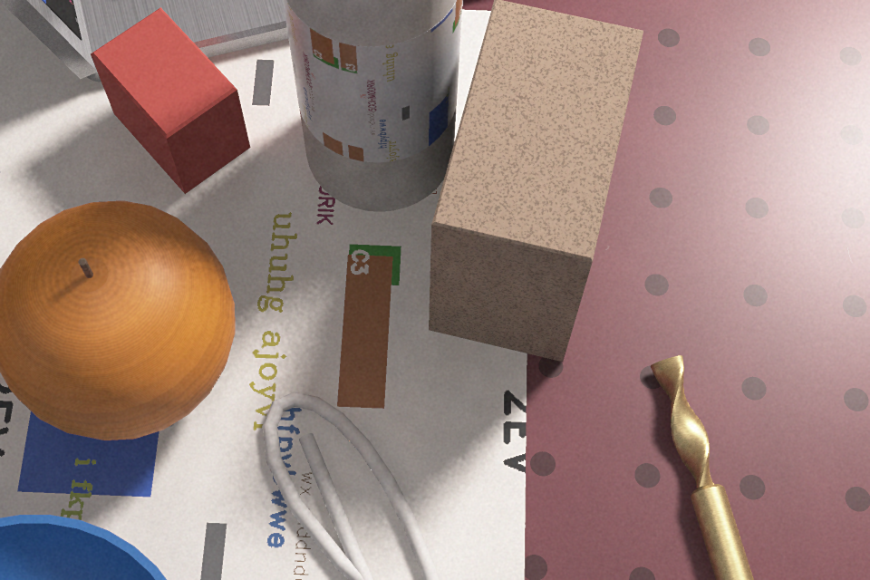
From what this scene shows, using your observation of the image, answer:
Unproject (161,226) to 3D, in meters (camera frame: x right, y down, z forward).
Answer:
(-0.092, -0.022, 0.448)

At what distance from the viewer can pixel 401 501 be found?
1.552ft

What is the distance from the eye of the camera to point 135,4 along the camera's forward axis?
54.8 centimetres

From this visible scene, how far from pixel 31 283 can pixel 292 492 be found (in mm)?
117

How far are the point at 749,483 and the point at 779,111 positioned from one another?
15.9 centimetres

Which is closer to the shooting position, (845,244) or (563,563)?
(563,563)

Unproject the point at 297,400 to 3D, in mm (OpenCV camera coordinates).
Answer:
(-50, 40, 488)

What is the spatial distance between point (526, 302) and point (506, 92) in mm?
72

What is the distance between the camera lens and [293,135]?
0.538 meters

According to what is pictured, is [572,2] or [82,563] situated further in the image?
[572,2]

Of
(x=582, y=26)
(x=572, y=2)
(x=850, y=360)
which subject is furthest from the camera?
(x=572, y=2)

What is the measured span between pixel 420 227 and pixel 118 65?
0.426ft

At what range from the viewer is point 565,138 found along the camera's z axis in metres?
0.434

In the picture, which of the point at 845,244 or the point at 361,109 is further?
the point at 845,244

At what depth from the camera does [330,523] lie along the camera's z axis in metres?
0.475

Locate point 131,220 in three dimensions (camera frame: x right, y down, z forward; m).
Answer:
(-0.101, -0.023, 0.443)

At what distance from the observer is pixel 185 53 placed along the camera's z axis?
500 mm

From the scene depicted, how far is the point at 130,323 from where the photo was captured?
1.398ft

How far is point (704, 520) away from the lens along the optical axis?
18.40 inches

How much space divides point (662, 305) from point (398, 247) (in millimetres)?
105

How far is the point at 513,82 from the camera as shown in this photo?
442 mm

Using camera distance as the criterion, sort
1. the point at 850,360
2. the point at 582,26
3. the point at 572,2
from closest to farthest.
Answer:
the point at 582,26
the point at 850,360
the point at 572,2

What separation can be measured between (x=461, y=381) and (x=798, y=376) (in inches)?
5.00
